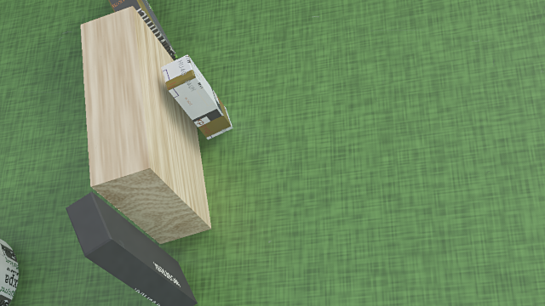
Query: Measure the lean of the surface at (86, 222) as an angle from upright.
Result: 90°
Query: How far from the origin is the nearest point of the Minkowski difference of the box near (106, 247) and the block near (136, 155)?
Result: 0.015m
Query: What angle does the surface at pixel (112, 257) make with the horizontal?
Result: 90°
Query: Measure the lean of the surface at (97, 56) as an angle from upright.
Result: 90°
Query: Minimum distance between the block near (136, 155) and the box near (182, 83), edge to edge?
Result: 0.004m
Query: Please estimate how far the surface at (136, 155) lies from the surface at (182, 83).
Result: 0.061m
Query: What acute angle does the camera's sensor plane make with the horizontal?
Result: 32°
